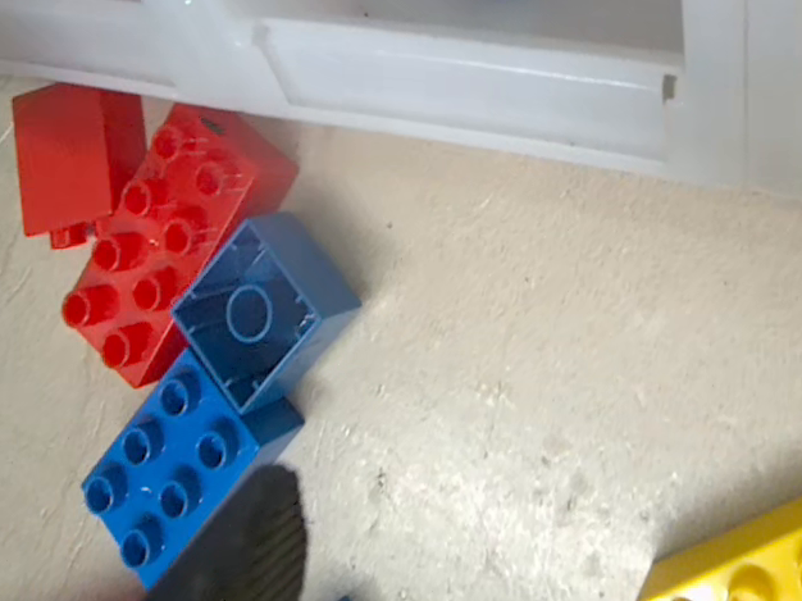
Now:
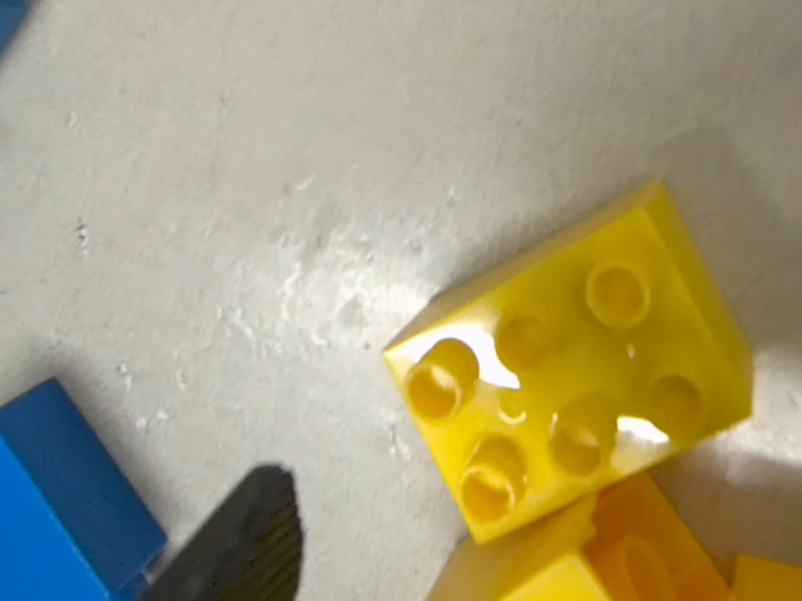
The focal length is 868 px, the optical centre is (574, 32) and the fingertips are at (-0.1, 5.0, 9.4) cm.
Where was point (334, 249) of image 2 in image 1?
[580, 512]
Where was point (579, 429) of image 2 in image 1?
out of view
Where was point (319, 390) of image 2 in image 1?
out of view
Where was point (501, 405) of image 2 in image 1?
out of view
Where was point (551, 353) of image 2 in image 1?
out of view
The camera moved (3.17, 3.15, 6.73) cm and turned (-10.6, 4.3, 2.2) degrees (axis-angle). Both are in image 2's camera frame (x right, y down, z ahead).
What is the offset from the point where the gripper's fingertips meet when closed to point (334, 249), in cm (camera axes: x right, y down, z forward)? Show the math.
Same point in image 1: (580, 512)
Lens distortion: small
Corrected for the turn = (580, 512) rotated by (10.6, -4.3, -2.2) degrees = (531, 321)
Parallax in x = 531 - 334 = 197 px
Pixels from centre = 531 - 574 = -43 px
Depth = (focal length * move right - pixels from centre * move ahead) / parallax = (868 * 3.17 - (-43) * 6.73) / 197 = (2751.56 - (-289.39)) / 197 = 3040.95 / 197 = 15.4 cm
Right of the camera ≈ -4.3 cm
Down from the camera ≈ 3.6 cm
Offset = (right, down, depth) - fingertips = (-4.3, 3.6, 15.4) - (-0.1, 5.0, 9.4) = (-4.2, -1.4, 6.0) cm
Between the fingers? no
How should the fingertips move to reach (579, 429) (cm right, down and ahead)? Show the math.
Same point in image 1: out of view, so can't triangulate
Depth ≈ 12.7 cm
Right of the camera ≈ 0.1 cm
Down from the camera ≈ 5.5 cm
Offset = (right, down, depth) - fingertips = (0.1, 5.5, 12.7) - (-0.1, 5.0, 9.4) = (0.2, 0.5, 3.3) cm
Between the fingers? no
